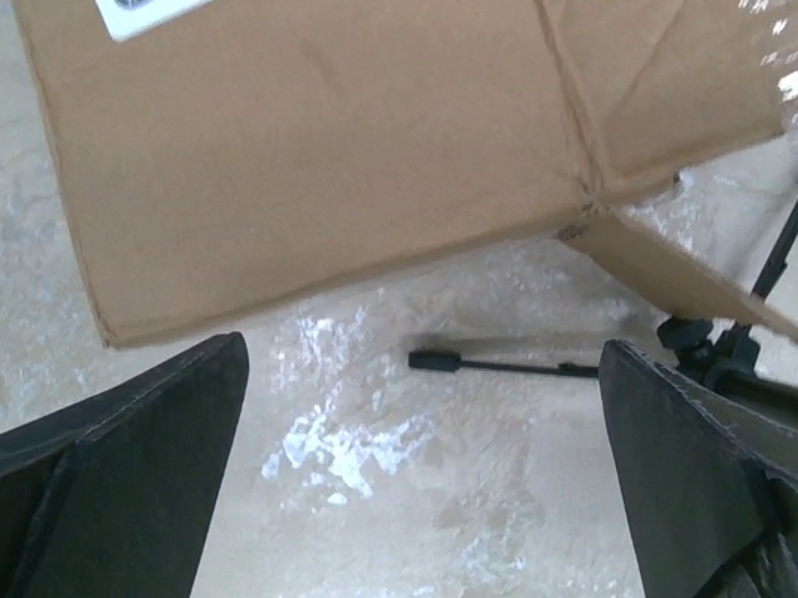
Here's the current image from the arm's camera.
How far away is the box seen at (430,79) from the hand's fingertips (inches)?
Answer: Around 2.6 inches to the box seen at (430,79).
